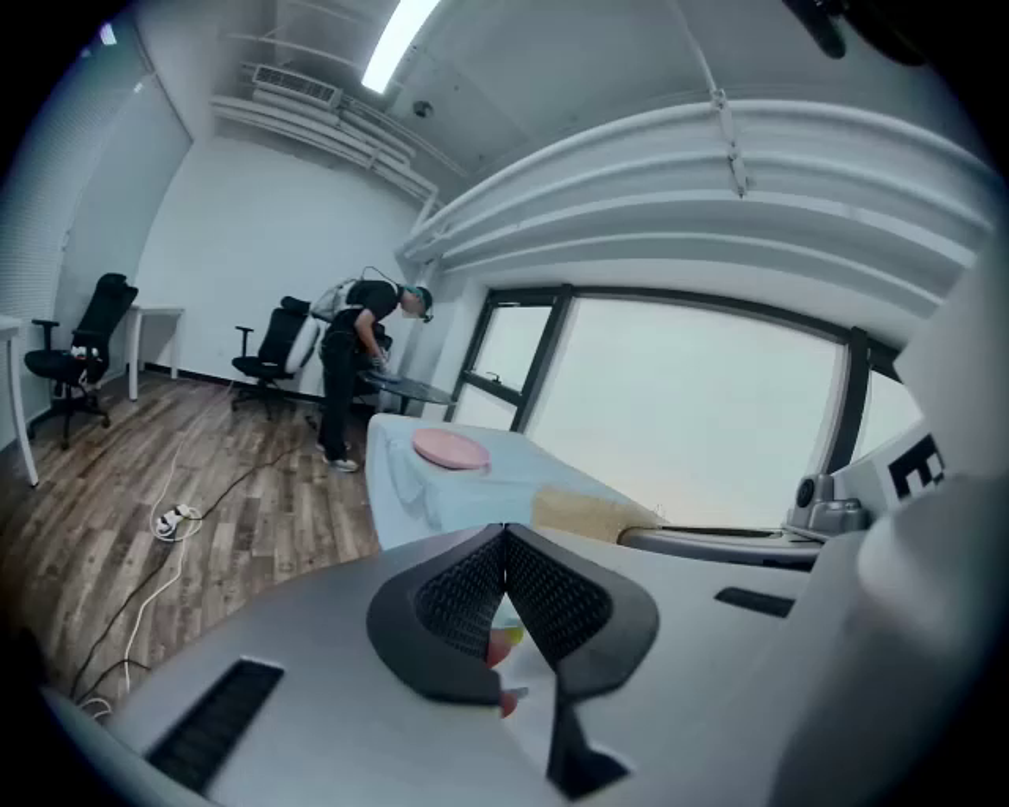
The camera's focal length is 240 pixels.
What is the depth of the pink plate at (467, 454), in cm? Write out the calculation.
Physical span ≈ 23.4 cm
Opposite edges: (414, 438), (488, 463)
Span in the image = √((488 − 414)² + (463 − 438)²) = 78 px
Distance from the camera = focal length × physical span ÷ span in the image = 240 × 23.4 ÷ 78 = 72.0 cm
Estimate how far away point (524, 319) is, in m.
1.901
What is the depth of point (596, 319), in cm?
142.6
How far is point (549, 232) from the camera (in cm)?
132.6
